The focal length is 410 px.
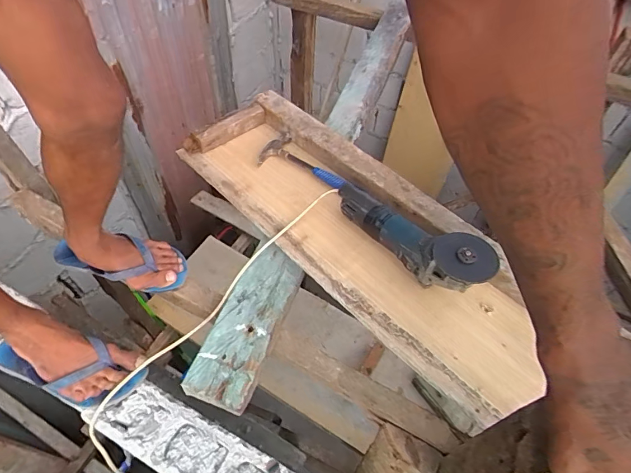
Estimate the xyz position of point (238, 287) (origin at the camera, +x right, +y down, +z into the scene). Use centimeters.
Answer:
(-13.3, 8.8, 70.5)

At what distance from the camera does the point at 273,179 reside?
0.852m

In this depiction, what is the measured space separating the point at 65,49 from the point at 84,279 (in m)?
1.769

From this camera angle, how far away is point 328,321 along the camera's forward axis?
5.293 feet

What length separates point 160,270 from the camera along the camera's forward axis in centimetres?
73.5

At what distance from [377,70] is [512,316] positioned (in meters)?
0.800

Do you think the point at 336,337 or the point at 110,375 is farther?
the point at 336,337

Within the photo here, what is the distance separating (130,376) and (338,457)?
0.883 meters

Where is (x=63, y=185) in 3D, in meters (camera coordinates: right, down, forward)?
(-0.337, -0.068, 0.547)

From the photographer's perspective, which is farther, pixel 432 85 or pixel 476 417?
pixel 476 417

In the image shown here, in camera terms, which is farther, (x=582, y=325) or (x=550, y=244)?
(x=582, y=325)

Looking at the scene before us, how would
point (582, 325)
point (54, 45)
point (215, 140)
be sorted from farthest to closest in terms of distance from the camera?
point (215, 140)
point (54, 45)
point (582, 325)

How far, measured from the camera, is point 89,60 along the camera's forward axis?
383mm

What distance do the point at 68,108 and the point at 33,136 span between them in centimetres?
124.9

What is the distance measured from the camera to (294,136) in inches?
35.65

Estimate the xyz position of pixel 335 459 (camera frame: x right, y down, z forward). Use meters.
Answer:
(0.066, 0.716, 1.313)

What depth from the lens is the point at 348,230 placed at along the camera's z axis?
0.783 metres

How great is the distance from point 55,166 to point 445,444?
660 mm

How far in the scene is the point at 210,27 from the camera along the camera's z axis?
1983 mm

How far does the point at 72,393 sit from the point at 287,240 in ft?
1.377

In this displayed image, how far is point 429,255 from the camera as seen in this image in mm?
641

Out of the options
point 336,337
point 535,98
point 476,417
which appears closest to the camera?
point 535,98

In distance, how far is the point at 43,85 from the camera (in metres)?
0.362
